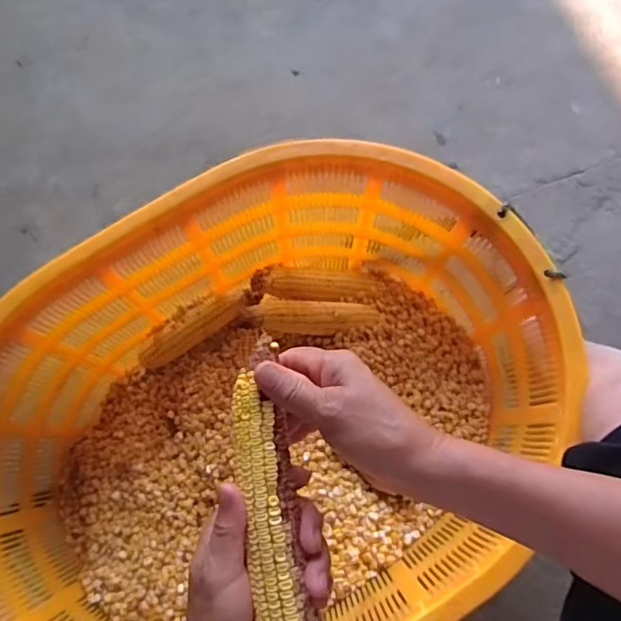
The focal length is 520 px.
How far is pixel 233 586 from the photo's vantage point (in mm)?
311

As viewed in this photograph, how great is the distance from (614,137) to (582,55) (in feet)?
0.538

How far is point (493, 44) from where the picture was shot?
96.8 centimetres

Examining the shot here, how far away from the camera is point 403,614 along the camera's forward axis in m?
0.452

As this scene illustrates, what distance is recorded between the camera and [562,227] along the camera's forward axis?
866mm

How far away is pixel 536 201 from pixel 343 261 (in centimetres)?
37.3

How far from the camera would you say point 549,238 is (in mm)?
859

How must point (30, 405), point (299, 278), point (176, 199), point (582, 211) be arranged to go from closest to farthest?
1. point (176, 199)
2. point (30, 405)
3. point (299, 278)
4. point (582, 211)

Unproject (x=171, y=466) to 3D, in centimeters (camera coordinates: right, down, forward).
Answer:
(-17.0, 19.1, 62.5)

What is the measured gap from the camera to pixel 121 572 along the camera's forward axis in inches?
23.35

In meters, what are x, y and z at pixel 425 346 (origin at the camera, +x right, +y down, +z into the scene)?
(0.145, 0.048, 0.671)

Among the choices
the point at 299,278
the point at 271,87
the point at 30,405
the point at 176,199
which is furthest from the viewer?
the point at 271,87

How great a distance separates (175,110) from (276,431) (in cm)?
78.7

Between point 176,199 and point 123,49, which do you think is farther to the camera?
point 123,49

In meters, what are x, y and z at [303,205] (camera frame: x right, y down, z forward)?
(-0.010, -0.123, 0.619)

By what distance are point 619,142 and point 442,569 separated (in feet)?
2.570

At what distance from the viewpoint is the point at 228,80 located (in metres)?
0.971

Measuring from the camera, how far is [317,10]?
1001 mm

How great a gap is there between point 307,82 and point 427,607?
85.1 centimetres

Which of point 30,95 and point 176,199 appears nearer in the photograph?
point 176,199

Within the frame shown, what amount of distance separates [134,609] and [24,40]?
997mm

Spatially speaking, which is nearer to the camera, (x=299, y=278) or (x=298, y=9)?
(x=299, y=278)

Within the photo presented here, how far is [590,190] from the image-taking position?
2.898ft
